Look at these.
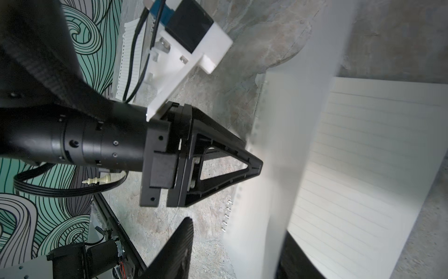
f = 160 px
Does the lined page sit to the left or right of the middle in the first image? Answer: right
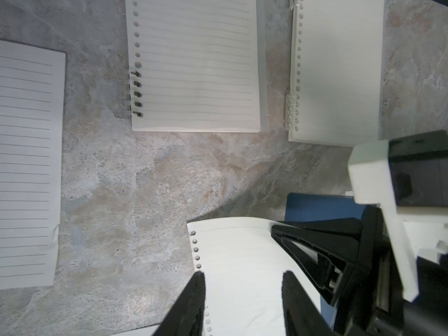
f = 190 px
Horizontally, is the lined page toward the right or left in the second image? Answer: left
